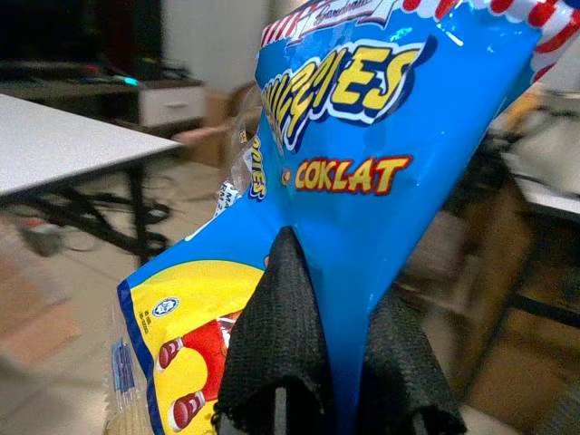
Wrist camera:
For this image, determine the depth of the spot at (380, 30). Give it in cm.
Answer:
The depth is 7.3 cm.
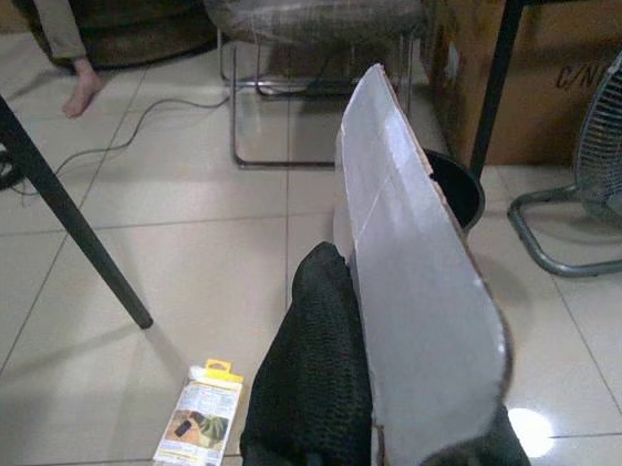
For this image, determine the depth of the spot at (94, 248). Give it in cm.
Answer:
The depth is 75.5 cm.
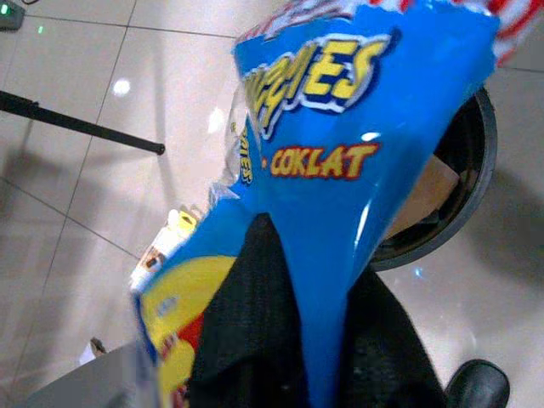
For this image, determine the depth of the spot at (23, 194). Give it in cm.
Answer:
The depth is 110.9 cm.
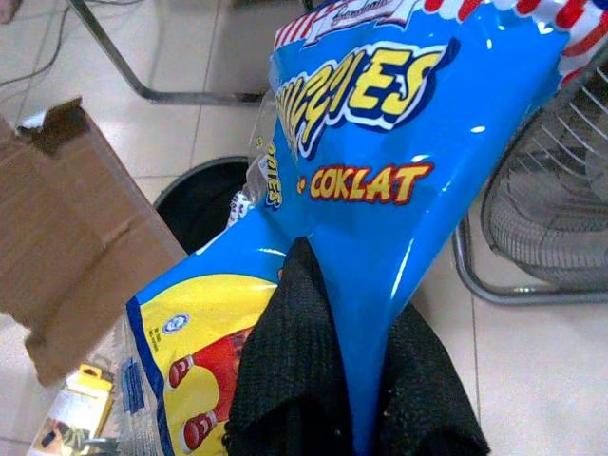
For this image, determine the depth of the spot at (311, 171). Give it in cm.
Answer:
The depth is 7.9 cm.
